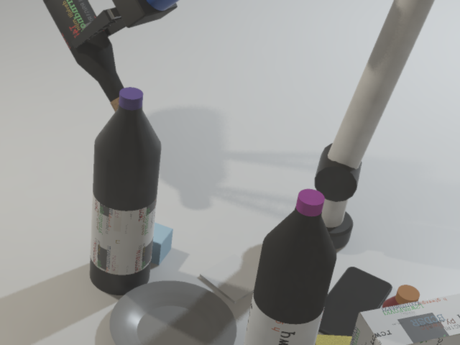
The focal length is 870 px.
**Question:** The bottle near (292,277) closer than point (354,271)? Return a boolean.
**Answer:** true

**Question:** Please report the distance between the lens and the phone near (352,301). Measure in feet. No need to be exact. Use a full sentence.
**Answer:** Seen from the camera, the phone near (352,301) lies at a depth of 4 feet.

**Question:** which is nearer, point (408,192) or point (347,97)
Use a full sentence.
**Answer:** Between point (408,192) and point (347,97), the one more in the foreground is point (408,192).

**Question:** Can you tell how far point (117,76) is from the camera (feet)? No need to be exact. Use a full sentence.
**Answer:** Point (117,76) sits 4 feet from the camera.

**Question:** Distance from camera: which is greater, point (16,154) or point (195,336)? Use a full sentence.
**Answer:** Out of point (16,154) and point (195,336), the one further from the camera is point (16,154).

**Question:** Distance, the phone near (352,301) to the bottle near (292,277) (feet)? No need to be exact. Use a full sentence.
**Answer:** In the real scene, the phone near (352,301) and the bottle near (292,277) are separated by 1 foot, point to point.

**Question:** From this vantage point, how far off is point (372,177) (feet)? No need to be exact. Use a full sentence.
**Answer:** The distance from the camera to point (372,177) is 5 feet.

